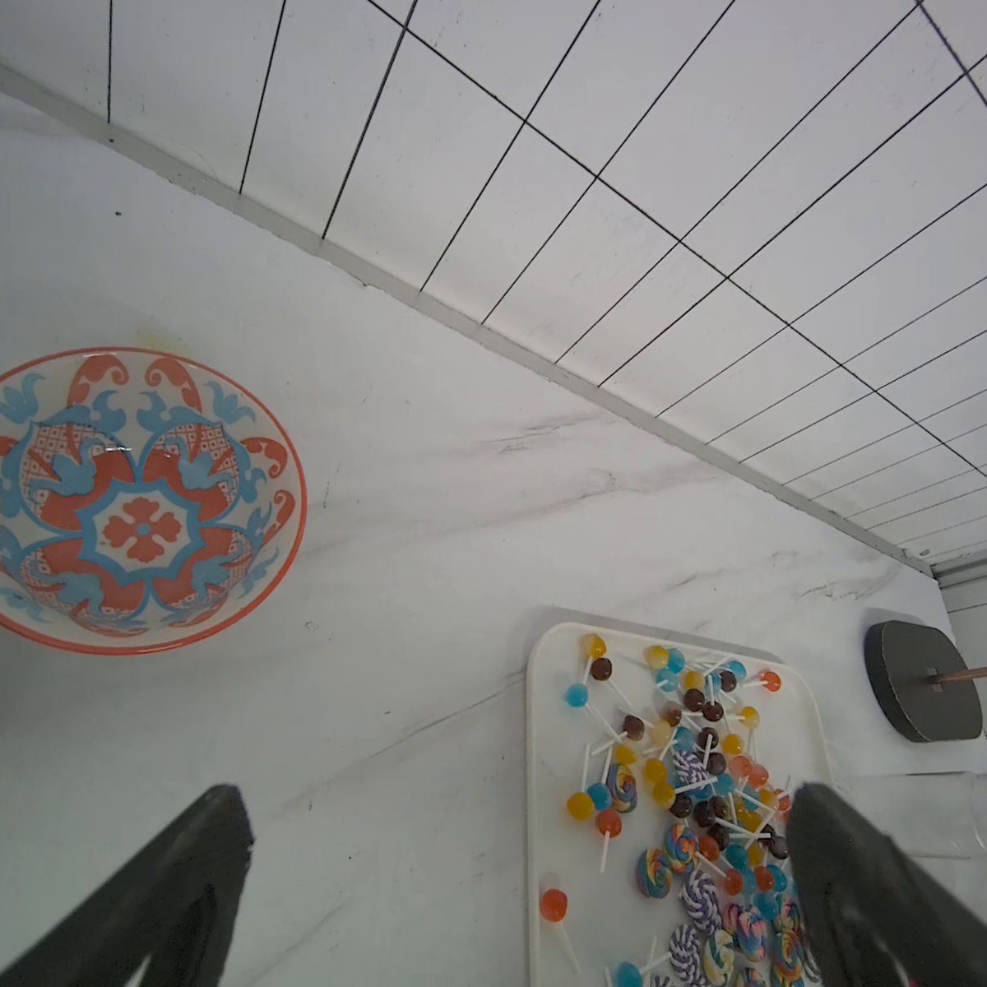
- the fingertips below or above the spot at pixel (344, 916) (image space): Above.
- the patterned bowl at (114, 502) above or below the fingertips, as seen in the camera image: Above.
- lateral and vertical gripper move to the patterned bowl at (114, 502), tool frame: Left by 171 millimeters, down by 23 millimeters.
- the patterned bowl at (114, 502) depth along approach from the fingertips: 152 millimeters.
